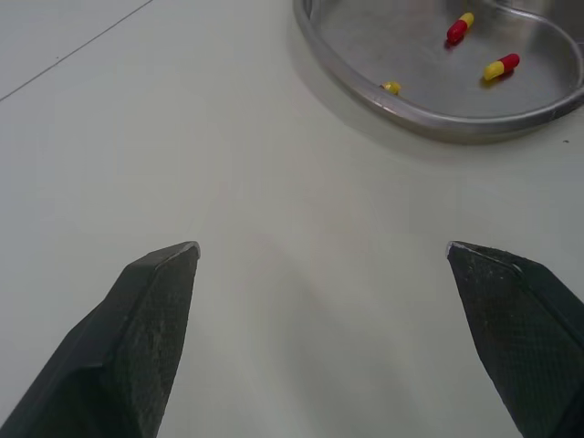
Estimate the distance from the camera to the point at (89, 46). Report lengths in centimeters. Digits only.
Answer: 27.9
Let me know the depth of the point at (365, 370). Report lengths in centimeters. Digits only.
Answer: 14.3
From the viewpoint of this shot, is the point at (388, 354) under 30 cm away?
Answer: yes
is the point at (351, 338) behind the point at (323, 43) depth-wise
Answer: no
How far away does the point at (475, 153) sit from the point where this was shot, in centimeters? Digits only.
Answer: 18.1
From the camera, how far is the point at (358, 369), in centimeters? Digits only.
Answer: 14.4
